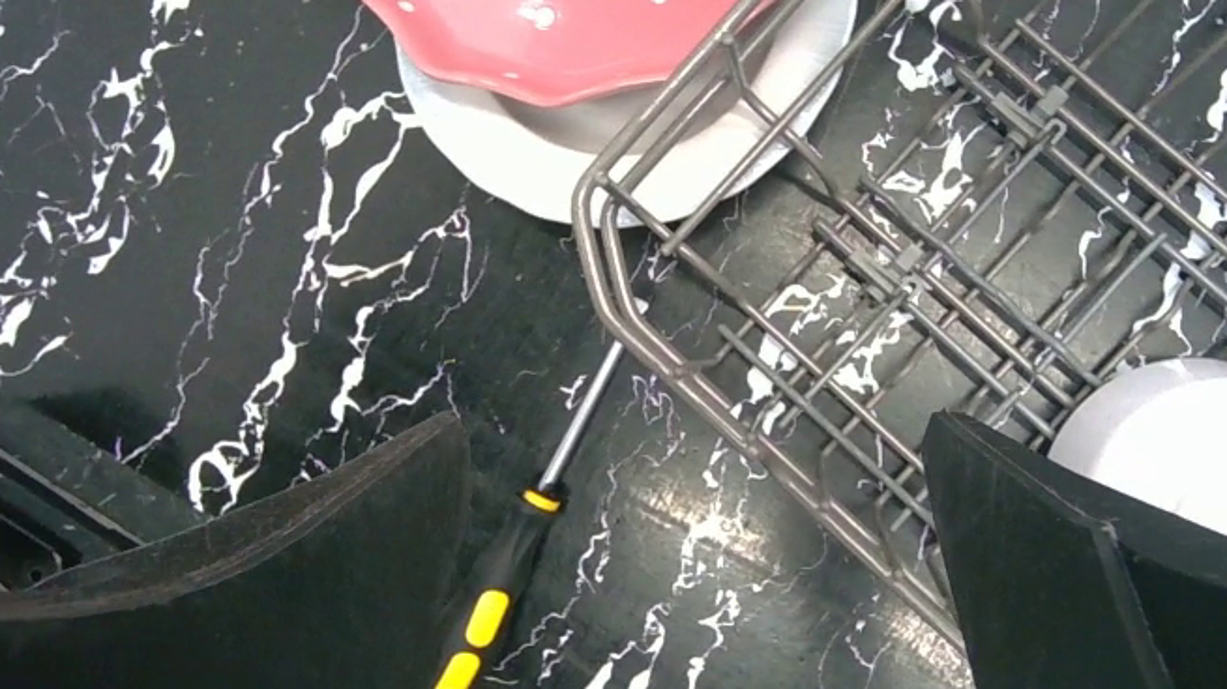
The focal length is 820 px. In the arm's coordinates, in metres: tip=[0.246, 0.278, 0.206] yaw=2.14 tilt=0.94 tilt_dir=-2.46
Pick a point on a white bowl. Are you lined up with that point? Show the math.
White bowl: pixel (1190, 435)
Where the gripper would land, going straight down: (765, 395)
Offset right in the image: about 0.142 m
Offset up in the image: about -0.011 m
Image right, in the arm's axes = (cos(yaw), sin(yaw)) = (cos(2.14), sin(2.14)) = (-0.539, 0.842)
Image up, in the arm's axes = (-sin(yaw), cos(yaw)) = (-0.842, -0.539)
Move = offset right * image right + offset up * image up = 0.142 * (-0.539, 0.842) + (-0.011) * (-0.842, -0.539) = (-0.067, 0.125) m
Goal = tip + move = (0.246, 0.278) + (-0.067, 0.125) = (0.179, 0.403) m
Length of the move = sqrt((-0.067)^2 + 0.125^2) = 0.142 m
Lined up (within 0.02 m)? 0.142 >= 0.02, so no
